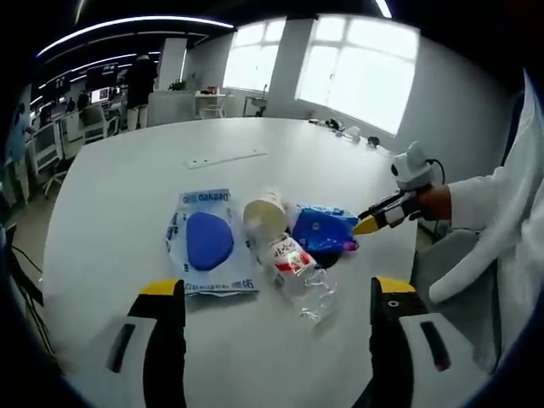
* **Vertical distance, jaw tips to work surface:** 11.6cm
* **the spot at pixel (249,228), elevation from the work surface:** 3.2cm
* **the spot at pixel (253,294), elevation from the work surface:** 0.0cm
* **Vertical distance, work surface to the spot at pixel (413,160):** 19.8cm
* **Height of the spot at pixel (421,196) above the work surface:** 15.1cm
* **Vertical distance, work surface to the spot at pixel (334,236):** 2.7cm
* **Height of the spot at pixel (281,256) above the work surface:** 5.3cm
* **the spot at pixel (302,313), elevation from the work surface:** 0.0cm
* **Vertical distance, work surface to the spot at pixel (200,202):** 1.9cm
